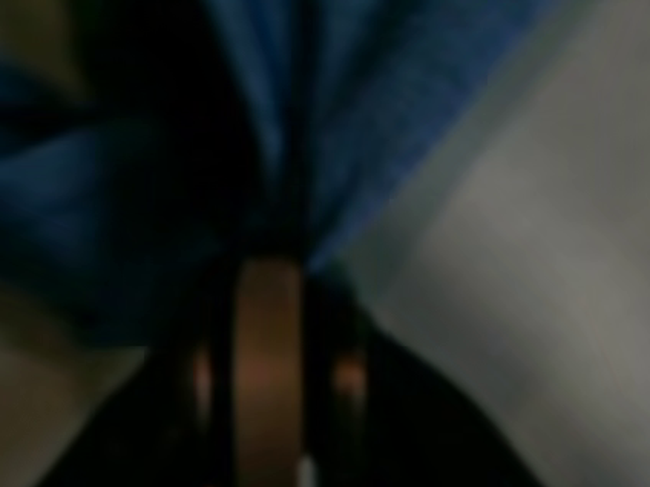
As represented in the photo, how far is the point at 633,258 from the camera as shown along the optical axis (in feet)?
0.579

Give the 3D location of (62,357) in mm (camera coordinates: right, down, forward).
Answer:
(-55, 24, 173)

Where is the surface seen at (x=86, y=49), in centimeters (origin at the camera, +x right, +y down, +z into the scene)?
(-4.6, -3.7, 16.7)

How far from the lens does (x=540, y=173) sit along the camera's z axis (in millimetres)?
179

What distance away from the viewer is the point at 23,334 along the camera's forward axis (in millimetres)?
174

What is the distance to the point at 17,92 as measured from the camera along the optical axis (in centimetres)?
16.5

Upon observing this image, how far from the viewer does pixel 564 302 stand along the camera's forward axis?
0.576 ft

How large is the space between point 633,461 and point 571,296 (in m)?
0.037

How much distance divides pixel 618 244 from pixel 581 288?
12 mm

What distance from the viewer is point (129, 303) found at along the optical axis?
0.158 m

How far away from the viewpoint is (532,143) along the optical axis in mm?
179

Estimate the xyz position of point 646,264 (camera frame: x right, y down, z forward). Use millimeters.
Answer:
(66, 5, 176)

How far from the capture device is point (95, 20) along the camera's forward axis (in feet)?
0.551

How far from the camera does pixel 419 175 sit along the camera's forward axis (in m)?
0.179
